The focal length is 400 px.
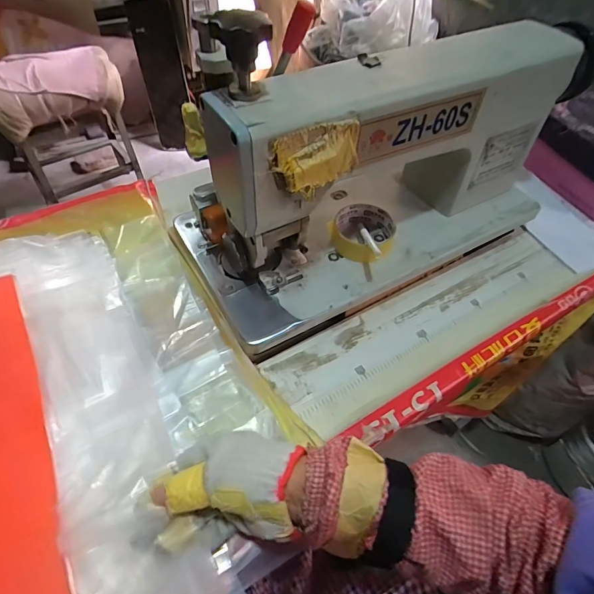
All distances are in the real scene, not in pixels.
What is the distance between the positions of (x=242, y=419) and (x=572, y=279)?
0.526 metres

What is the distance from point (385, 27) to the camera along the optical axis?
112.9 cm

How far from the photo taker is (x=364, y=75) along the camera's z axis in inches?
15.54

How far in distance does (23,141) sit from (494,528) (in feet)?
5.162

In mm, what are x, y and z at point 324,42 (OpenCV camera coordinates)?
(98, -891, 1391)

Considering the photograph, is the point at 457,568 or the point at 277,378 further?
the point at 277,378

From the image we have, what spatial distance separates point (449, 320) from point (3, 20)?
199.1 cm

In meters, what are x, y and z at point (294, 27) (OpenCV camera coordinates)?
(-0.002, -0.240, 0.355)

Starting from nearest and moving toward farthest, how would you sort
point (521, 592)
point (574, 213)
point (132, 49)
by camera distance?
point (521, 592)
point (574, 213)
point (132, 49)

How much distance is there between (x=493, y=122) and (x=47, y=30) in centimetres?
188.1

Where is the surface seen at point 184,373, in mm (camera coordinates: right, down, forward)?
(-118, 80, 414)

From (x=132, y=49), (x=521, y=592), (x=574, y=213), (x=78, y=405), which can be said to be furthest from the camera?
(x=132, y=49)

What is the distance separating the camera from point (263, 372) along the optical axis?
0.461 metres

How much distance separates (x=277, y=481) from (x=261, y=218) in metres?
0.237

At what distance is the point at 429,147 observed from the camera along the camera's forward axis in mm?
448

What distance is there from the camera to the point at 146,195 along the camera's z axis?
631 mm

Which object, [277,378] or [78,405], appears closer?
[78,405]

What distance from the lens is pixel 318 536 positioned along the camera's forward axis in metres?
0.276

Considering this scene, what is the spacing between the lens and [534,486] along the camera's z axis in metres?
0.300

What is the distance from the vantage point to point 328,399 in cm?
44.6

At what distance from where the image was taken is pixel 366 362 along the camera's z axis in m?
0.477

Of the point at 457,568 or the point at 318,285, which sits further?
the point at 318,285

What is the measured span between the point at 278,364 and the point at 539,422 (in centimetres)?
98.3
